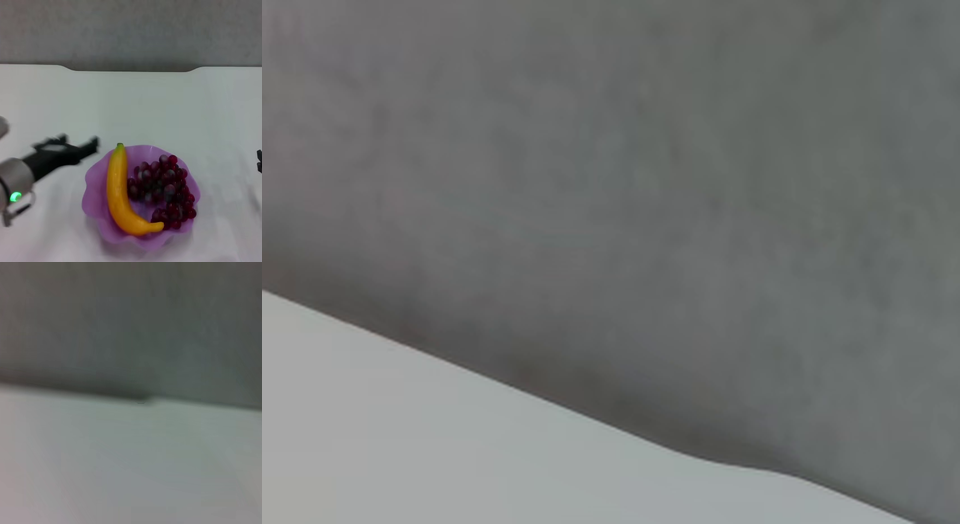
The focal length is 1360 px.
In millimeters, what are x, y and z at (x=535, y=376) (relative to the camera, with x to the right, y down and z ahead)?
(-33, 51, 616)

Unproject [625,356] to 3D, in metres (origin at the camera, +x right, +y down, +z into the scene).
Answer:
(0.006, 0.041, 0.596)

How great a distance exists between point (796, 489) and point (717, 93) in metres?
0.16

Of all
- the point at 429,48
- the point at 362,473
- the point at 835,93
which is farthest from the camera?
the point at 429,48

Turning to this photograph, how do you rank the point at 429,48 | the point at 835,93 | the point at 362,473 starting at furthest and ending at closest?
the point at 429,48 → the point at 835,93 → the point at 362,473

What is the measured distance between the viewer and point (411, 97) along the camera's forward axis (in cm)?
61.0

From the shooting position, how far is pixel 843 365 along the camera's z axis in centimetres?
55.8

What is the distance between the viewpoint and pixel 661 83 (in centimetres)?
56.4

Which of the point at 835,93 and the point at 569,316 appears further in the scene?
the point at 569,316

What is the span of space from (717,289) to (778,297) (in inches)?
1.05

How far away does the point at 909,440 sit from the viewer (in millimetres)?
555

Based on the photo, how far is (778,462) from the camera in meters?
0.58

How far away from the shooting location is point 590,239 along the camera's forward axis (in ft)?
1.94

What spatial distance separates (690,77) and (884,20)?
8.5 cm

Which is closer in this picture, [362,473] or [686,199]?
[362,473]

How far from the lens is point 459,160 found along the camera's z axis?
0.61 m

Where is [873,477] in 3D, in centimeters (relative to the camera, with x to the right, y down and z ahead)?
(10.8, 8.9, 56.5)

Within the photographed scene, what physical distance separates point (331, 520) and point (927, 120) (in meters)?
0.26

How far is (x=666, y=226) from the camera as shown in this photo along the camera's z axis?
57.6 cm

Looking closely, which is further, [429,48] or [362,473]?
[429,48]

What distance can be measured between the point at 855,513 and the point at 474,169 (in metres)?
0.22

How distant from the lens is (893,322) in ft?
1.79

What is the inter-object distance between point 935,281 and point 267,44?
0.32 meters
